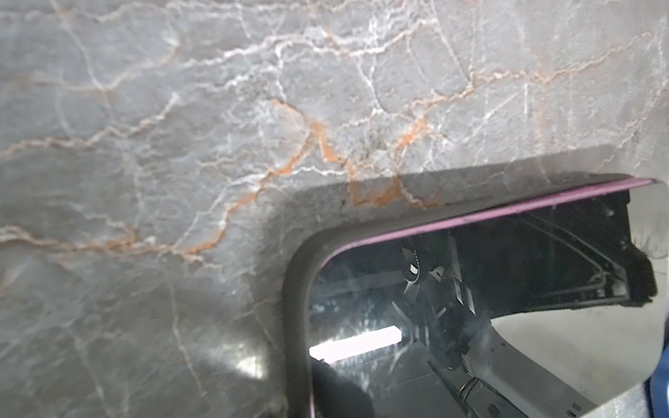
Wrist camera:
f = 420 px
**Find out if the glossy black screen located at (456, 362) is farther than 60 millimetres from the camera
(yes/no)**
yes

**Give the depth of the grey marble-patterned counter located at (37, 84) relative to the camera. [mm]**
around 68 millimetres

